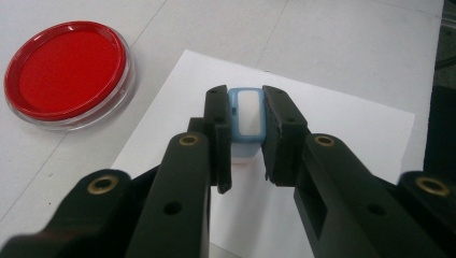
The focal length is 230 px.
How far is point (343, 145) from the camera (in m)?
0.08
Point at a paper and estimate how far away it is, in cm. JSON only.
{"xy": [257, 228], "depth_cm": 12.0}
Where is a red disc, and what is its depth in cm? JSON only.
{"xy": [67, 67], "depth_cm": 15.0}
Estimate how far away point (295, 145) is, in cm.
8.6
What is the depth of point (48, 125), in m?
0.14
